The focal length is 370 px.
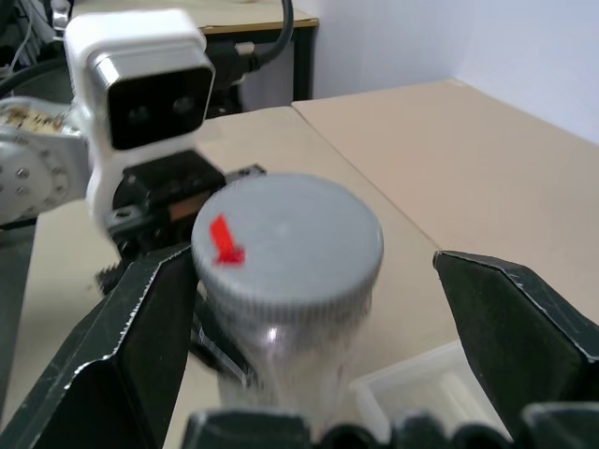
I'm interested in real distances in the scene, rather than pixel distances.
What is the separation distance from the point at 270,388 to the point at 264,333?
2.6cm

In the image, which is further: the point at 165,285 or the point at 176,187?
the point at 176,187

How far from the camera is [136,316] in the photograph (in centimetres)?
6.4

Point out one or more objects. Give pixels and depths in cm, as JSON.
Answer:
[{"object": "grey ribbed lid", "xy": [289, 243], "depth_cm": 8.9}]

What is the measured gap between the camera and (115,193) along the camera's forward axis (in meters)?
0.16

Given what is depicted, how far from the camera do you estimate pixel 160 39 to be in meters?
0.13

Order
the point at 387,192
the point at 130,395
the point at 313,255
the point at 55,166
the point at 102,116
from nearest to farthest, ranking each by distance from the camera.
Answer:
the point at 130,395 < the point at 313,255 < the point at 102,116 < the point at 55,166 < the point at 387,192

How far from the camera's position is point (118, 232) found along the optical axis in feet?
0.47

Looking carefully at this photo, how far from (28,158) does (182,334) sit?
0.606 feet

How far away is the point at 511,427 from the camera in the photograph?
0.07m

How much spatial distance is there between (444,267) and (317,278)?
0.121 ft

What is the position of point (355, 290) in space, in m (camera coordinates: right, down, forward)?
(0.013, 0.014, 0.082)

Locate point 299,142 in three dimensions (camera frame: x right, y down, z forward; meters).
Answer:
(0.006, -0.133, 0.583)

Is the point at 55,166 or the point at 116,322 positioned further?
the point at 55,166

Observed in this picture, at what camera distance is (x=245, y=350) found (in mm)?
95

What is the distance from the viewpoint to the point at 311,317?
8.0 cm

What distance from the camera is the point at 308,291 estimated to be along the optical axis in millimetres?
79

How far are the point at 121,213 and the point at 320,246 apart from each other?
101mm
